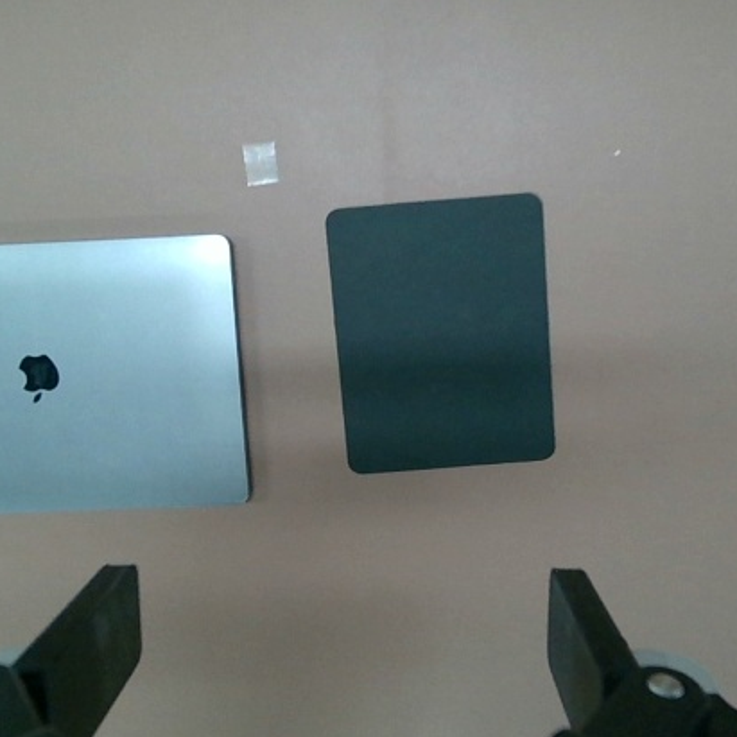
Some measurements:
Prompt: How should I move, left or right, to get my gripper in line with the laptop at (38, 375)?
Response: Relative to the end effector, the laptop at (38, 375) falls on the left.

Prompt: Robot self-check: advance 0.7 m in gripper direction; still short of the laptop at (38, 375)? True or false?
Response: false

